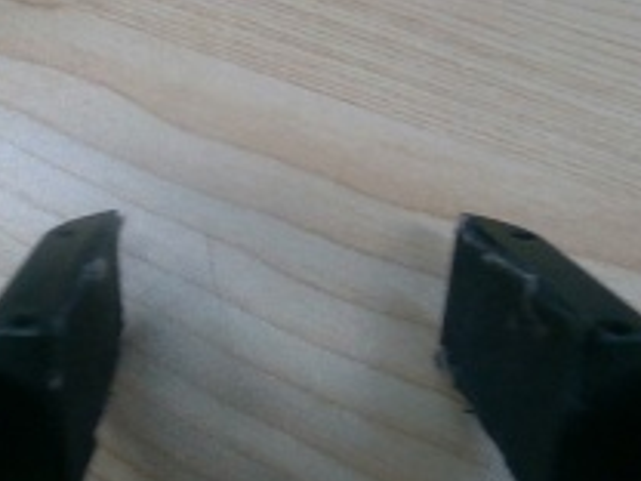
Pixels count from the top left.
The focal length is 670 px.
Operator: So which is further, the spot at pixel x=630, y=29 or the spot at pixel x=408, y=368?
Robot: The spot at pixel x=630, y=29
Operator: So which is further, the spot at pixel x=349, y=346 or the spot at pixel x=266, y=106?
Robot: The spot at pixel x=266, y=106
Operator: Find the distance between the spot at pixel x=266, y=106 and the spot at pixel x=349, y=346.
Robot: 5.1 centimeters
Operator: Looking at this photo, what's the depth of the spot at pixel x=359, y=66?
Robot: 14.1 centimeters
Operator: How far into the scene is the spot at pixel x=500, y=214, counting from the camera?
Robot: 12.8 centimeters
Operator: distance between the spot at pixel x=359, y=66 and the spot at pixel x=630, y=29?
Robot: 6.1 centimeters
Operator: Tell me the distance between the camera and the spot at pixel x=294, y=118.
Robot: 13.2 centimeters
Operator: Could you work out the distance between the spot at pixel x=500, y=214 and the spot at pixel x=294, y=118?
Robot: 4.2 centimeters
